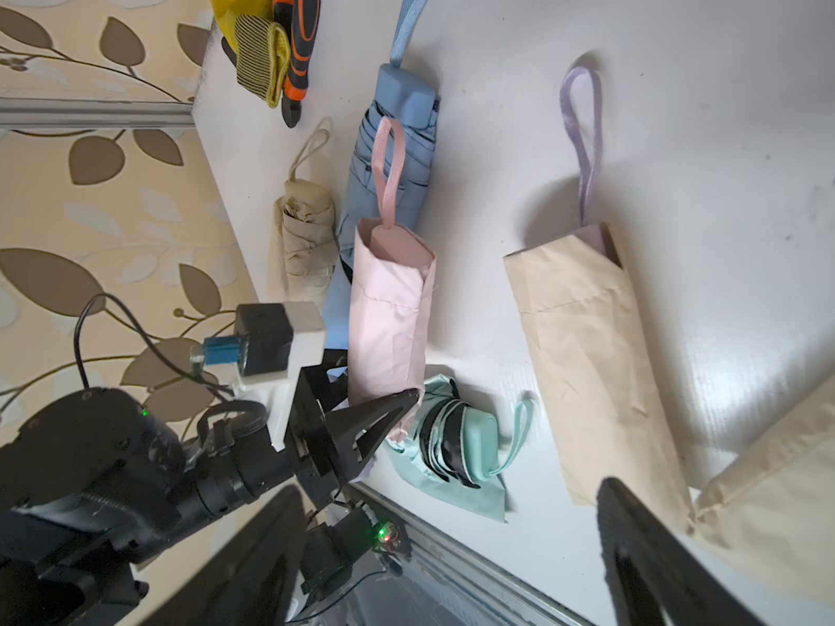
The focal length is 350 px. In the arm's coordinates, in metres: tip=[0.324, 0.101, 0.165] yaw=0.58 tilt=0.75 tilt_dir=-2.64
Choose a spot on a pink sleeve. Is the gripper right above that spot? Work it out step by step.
Pink sleeve: pixel (389, 308)
Going straight down, the gripper lands at: (612, 335)
Offset right in the image ≈ -0.127 m
Offset up in the image ≈ -0.010 m (measured parallel to the ground, though from here the point appears above the landing spot)
Image right, in the arm's axes = (cos(yaw), sin(yaw)) = (cos(0.58), sin(0.58)) = (0.836, 0.548)
Image up, in the arm's axes = (-sin(yaw), cos(yaw)) = (-0.548, 0.836)
Move = offset right × image right + offset up × image up = -0.127 × (0.836, 0.548) + (-0.010) × (-0.548, 0.836) = (-0.101, -0.078) m
Goal = tip + move = (0.324, 0.101) + (-0.101, -0.078) = (0.223, 0.023) m
Distance to move = √((-0.101)² + (-0.078)²) = 0.128 m
Lined up (within 0.02 m)? 0.128 ≥ 0.02, so no
